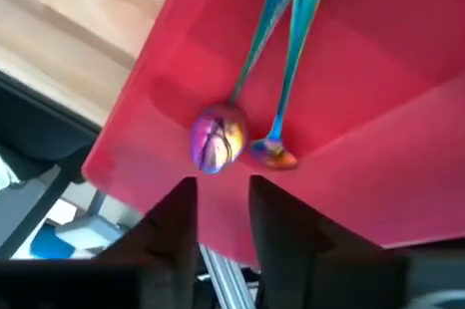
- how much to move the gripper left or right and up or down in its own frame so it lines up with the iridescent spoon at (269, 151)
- Right by 1.6 inches / down by 1.1 inches
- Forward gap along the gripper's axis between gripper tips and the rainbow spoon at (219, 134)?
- Roughly 3.0 inches
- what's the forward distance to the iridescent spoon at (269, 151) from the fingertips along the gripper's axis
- Roughly 3.9 inches
